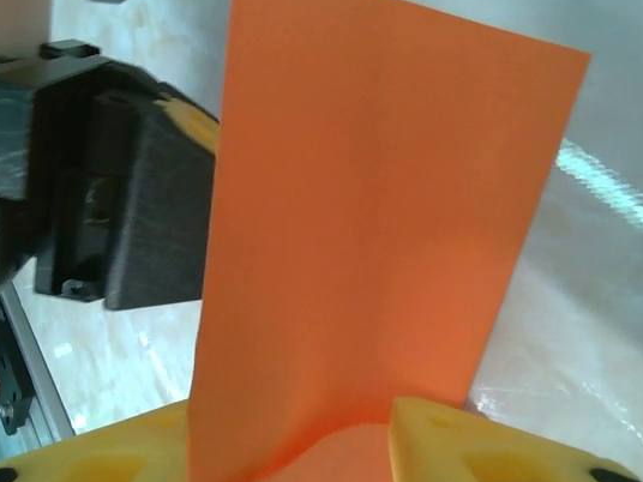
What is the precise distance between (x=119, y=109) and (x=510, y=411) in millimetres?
128

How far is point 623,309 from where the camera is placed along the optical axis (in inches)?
4.31

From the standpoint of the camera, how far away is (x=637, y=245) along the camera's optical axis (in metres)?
0.107

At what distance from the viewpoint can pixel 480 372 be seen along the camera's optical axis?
131 millimetres

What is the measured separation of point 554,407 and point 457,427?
0.058 m

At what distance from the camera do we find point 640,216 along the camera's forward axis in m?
0.106

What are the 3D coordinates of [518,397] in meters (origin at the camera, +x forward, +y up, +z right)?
(0.125, -0.041, 0.052)

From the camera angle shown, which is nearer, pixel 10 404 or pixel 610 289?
pixel 610 289

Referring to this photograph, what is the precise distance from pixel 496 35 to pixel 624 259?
6.0 cm

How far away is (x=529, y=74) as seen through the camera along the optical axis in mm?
113

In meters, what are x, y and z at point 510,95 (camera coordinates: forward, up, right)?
(0.115, 0.035, 0.045)

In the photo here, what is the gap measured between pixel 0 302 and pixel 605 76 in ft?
1.460

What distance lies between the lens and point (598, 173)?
11.1cm

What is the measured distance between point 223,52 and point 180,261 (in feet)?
0.343

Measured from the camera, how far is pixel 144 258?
0.124 meters

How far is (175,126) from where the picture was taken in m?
0.120

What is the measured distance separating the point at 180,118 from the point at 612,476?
119 mm

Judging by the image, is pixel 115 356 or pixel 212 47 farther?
pixel 115 356

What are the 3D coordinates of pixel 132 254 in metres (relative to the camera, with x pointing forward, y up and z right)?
(0.123, -0.004, -0.050)

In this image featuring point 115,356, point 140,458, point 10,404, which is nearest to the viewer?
point 140,458

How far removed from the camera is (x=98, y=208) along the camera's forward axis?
120 mm

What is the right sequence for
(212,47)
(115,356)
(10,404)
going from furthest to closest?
(10,404), (115,356), (212,47)

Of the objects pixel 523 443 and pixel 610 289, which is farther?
pixel 610 289
